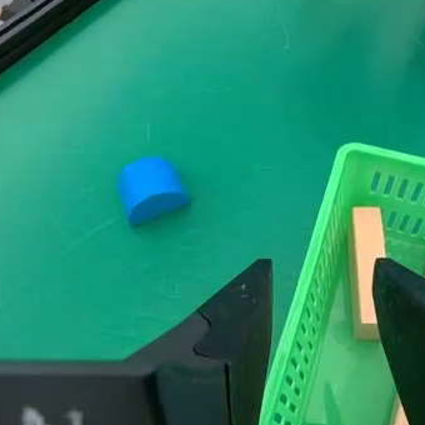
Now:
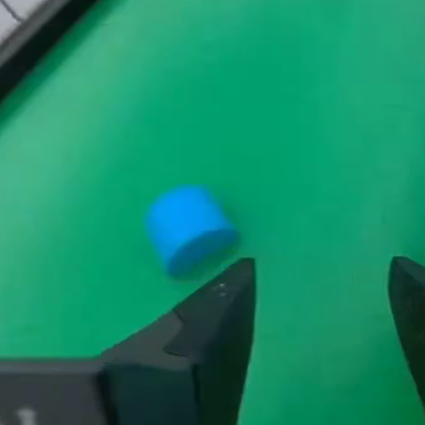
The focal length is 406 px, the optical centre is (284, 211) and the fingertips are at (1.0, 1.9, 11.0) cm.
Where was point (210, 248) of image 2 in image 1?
[166, 206]
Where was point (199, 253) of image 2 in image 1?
[157, 209]
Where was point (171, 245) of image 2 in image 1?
[133, 201]
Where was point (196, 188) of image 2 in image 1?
[161, 158]
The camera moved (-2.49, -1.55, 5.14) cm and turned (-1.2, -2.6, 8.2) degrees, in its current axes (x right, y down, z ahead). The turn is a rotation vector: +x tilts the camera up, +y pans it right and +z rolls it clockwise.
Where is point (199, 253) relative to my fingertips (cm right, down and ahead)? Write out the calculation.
Match in image 1: (157, 209)
Lens distortion: small
Corrected for the turn = (157, 209) rotated by (1.2, 2.6, -8.2) degrees = (177, 217)
Parallax in y = 217 - 253 = -36 px
Pixels from centre = 217 - 211 = 6 px
Depth = (focal length * move down - pixels from centre * move ahead) / parallax = (406 * (-1.55) - 6 * 5.14) / (-36) = (-629.3 - 30.84) / (-36) = -660.14 / (-36) = 18.3 cm
Right of the camera = (x - centre x) * depth / focal length = (199 - 284) * 18.3 / 406 = -3.8 cm
Down from the camera = (y - centre y) * depth / focal length = (253 - 211) * 18.3 / 406 = 1.9 cm
From the fingertips = (right, down, depth) - fingertips = (-3.8, 1.9, 18.3) - (1.0, 1.9, 11.0) = (-4.8, 0.0, 7.3) cm
Between the fingers? no
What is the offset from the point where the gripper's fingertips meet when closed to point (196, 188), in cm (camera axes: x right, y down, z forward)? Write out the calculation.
Match in image 1: (161, 158)
Lens distortion: small
Corrected for the turn = (161, 158) rotated by (1.2, 2.6, -8.2) degrees = (174, 167)
Parallax in x = 174 - 196 = -22 px
Pixels from centre = 174 - 284 = -110 px
Depth = (focal length * move right - pixels from centre * move ahead) / parallax = (406 * (-2.49) - (-110) * 5.14) / (-22) = (-1010.94 - (-565.4)) / (-22) = -445.54 / (-22) = 20.3 cm
Right of the camera = (x - centre x) * depth / focal length = (196 - 284) * 20.3 / 406 = -4.4 cm
Down from the camera = (y - centre y) * depth / focal length = (188 - 211) * 20.3 / 406 = -1.2 cm
From the fingertips = (right, down, depth) - fingertips = (-4.4, -1.2, 20.3) - (1.0, 1.9, 11.0) = (-5.4, -3.1, 9.3) cm
Between the fingers? no
